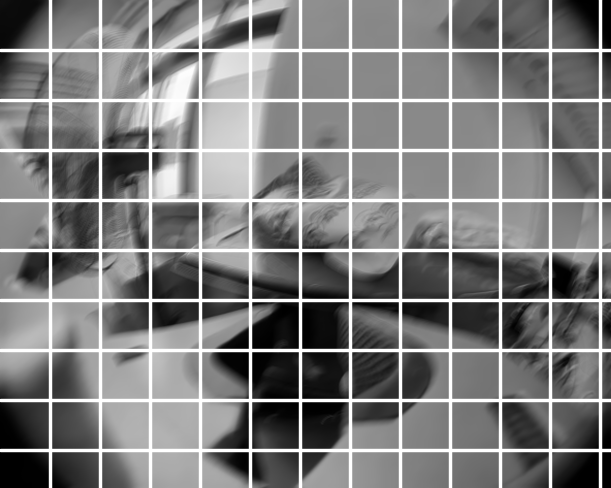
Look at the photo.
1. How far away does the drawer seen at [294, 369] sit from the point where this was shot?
The depth is 4.5 in.
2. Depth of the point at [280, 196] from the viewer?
Approximately 9.1 in.
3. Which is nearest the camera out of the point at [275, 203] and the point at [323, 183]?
Looks like the point at [275, 203].
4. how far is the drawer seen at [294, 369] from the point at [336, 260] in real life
That's roughly 4.2 in.
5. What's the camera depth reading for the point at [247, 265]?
Its depth is about 4.9 in.
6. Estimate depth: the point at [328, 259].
Roughly 6.6 in.
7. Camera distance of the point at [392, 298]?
The point at [392, 298] sits about 4.3 in away.
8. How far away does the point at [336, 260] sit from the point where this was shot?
Somewhere near 5.9 in.
